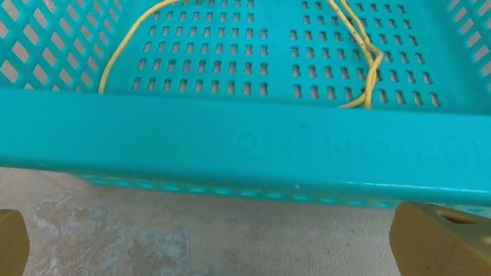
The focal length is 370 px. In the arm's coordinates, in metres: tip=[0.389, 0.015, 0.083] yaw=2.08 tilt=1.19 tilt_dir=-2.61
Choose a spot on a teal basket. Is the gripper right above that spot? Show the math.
Teal basket: pixel (0, 12)
Spot straight below the gripper: (205, 221)
Offset right in the image ~ -0.078 m
Offset up in the image ~ 0.077 m
Image right, in the arm's axes = (cos(yaw), sin(yaw)) = (cos(2.08), sin(2.08)) = (-0.487, 0.873)
Image up, in the arm's axes = (-sin(yaw), cos(yaw)) = (-0.873, -0.487)
Move = offset right * image right + offset up * image up = -0.078 * (-0.487, 0.873) + 0.077 * (-0.873, -0.487) = (-0.029, -0.106) m
Target = tip + move = (0.389, 0.015) + (-0.029, -0.106) = (0.360, -0.091) m
Length of the move = sqrt((-0.029)**2 + (-0.106)**2) = 0.110 m
Lined up (within 0.02 m)? 0.110 >= 0.02, so no
